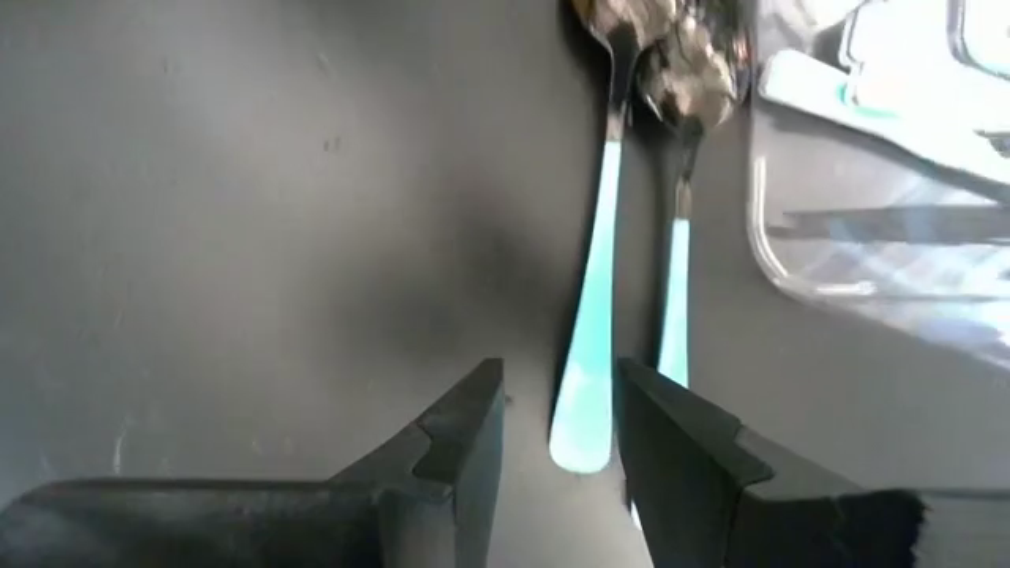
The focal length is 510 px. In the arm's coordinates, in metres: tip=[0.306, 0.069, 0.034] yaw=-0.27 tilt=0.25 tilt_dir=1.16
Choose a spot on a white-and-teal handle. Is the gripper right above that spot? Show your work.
White-and-teal handle: at (584, 411)
Spot straight below the gripper: (541, 344)
Offset right in the picture ~ 0.013 m
Offset up in the picture ~ -0.019 m
Picture right, in the arm's axes = (cos(yaw), sin(yaw)) = (cos(-0.27), sin(-0.27)) = (0.964, -0.267)
Picture up, in the arm's axes = (-sin(yaw), cos(yaw)) = (0.267, 0.964)
Move = offset right * picture right + offset up * picture up = 0.013 * (0.964, -0.267) + (-0.019) * (0.267, 0.964) = (0.007, -0.022) m
Target = tip + move = (0.306, 0.069) + (0.007, -0.022) = (0.313, 0.047) m
Distance to move = sqrt(0.007**2 + (-0.022)**2) = 0.023 m
Lined up (within 0.02 m)? 0.023 >= 0.02, so no
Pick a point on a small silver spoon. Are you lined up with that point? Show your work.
Small silver spoon: at (625, 24)
Spot straight below the gripper: (541, 344)
Offset right in the picture ~ 0.022 m
Offset up in the picture ~ 0.086 m
Picture right, in the arm's axes = (cos(yaw), sin(yaw)) = (cos(-0.27), sin(-0.27)) = (0.964, -0.267)
Picture up, in the arm's axes = (-sin(yaw), cos(yaw)) = (0.267, 0.964)
Move = offset right * picture right + offset up * picture up = 0.022 * (0.964, -0.267) + 0.086 * (0.267, 0.964) = (0.044, 0.077) m
Target = tip + move = (0.306, 0.069) + (0.044, 0.077) = (0.350, 0.146) m
Distance to move = sqrt(0.044**2 + 0.077**2) = 0.089 m
Lined up (within 0.02 m)? 0.089 >= 0.02, so no
